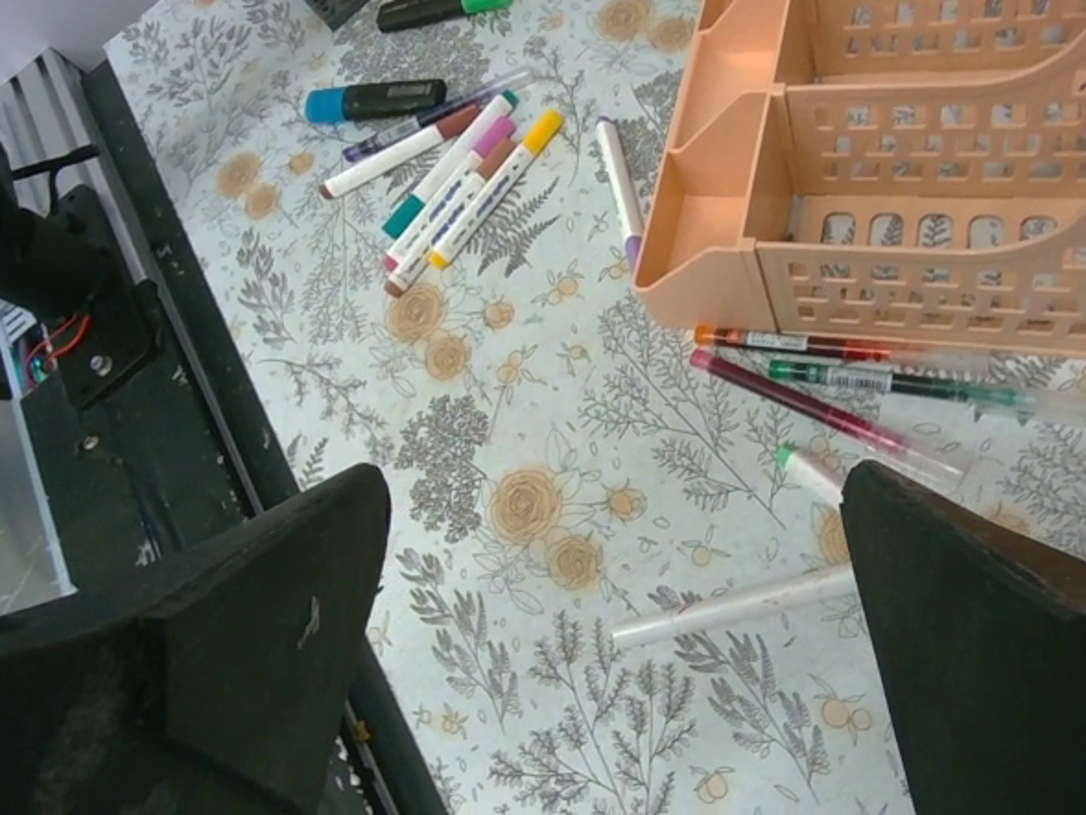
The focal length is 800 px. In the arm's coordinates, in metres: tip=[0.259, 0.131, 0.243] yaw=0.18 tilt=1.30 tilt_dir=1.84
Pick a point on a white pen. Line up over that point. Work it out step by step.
White pen: at (736, 607)
Going straight down, the gripper lands at: (782, 624)
Offset right in the image: about -0.019 m
Offset up in the image: about 0.008 m
Image right, in the arm's axes = (cos(yaw), sin(yaw)) = (cos(0.18), sin(0.18)) = (0.984, 0.179)
Image up, in the arm's axes = (-sin(yaw), cos(yaw)) = (-0.179, 0.984)
Move = offset right * image right + offset up * image up = -0.019 * (0.984, 0.179) + 0.008 * (-0.179, 0.984) = (-0.020, 0.004) m
Goal = tip + move = (0.259, 0.131) + (-0.020, 0.004) = (0.239, 0.135) m
Length of the move = sqrt((-0.020)^2 + 0.004^2) = 0.02040 m
Lined up before moving (within 0.02 m)? 0.02040 >= 0.02, so no
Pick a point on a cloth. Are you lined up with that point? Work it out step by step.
Cloth: at (566, 666)
Going straight down, the gripper lands at: (782, 624)
Offset right in the image: about -0.103 m
Offset up in the image: about -0.016 m
Image right, in the arm's axes = (cos(yaw), sin(yaw)) = (cos(0.18), sin(0.18)) = (0.984, 0.179)
Image up, in the arm's axes = (-sin(yaw), cos(yaw)) = (-0.179, 0.984)
Move = offset right * image right + offset up * image up = -0.103 * (0.984, 0.179) + (-0.016) * (-0.179, 0.984) = (-0.098, -0.034) m
Goal = tip + move = (0.259, 0.131) + (-0.098, -0.034) = (0.161, 0.097) m
Length of the move = sqrt((-0.098)^2 + (-0.034)^2) = 0.104 m
Lined up (within 0.02 m)? 0.104 >= 0.02, so no
